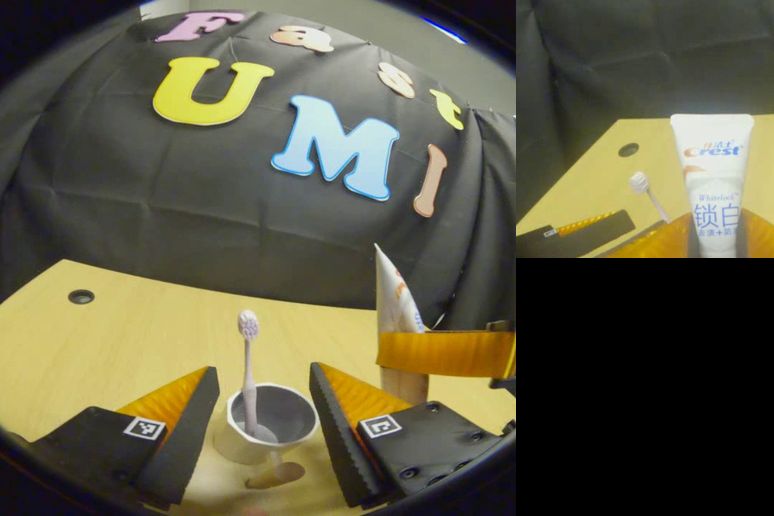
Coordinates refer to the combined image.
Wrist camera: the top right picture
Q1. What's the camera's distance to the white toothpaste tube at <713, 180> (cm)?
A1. 11.5 cm

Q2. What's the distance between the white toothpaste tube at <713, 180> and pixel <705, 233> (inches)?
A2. 1.5 in

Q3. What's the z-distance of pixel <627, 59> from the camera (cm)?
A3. 70.9 cm

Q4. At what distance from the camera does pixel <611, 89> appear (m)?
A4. 0.810 m

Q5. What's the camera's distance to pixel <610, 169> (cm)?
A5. 52.1 cm

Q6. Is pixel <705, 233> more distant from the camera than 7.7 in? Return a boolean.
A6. false

